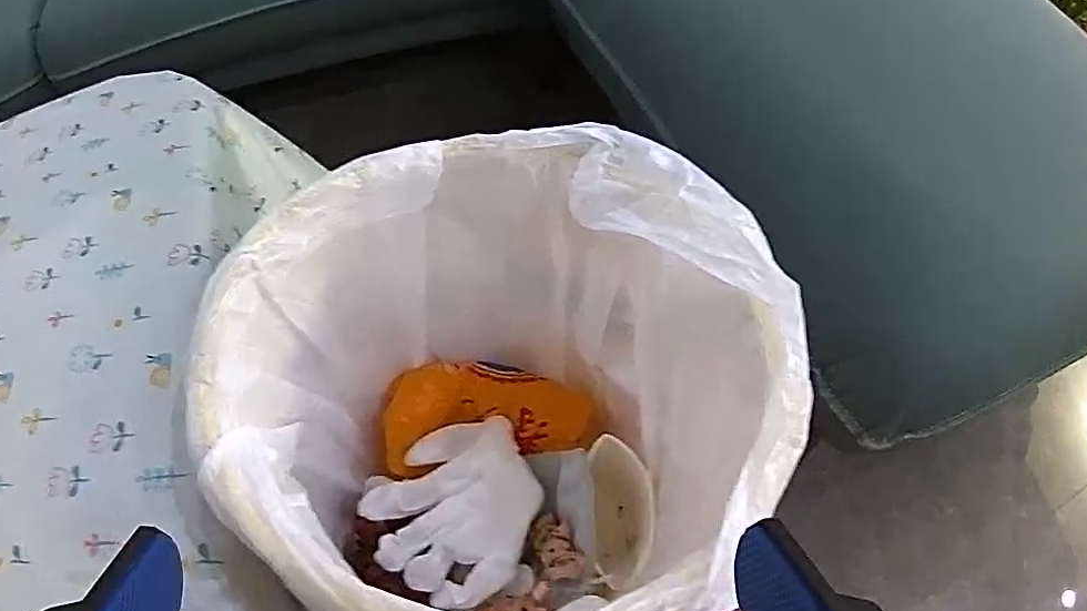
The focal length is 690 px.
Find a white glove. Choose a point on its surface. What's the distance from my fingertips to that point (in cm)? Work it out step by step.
Where the fingertips would meet: pixel (465, 533), depth ≈ 12.9 cm
White glove: pixel (477, 506), depth ≈ 39.4 cm
Ahead = object depth - fingertip depth = 39.4 - 12.9 = 26.5 cm
Right of the fingertips ≈ 0.9 cm
Down from the fingertips ≈ 5.8 cm
Distance = √(ahead² + right² + down²) = √(26.5² + 0.9² + 5.8²) = 27.1 cm
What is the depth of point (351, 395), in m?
0.418
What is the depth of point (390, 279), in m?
0.382
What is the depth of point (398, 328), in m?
0.413
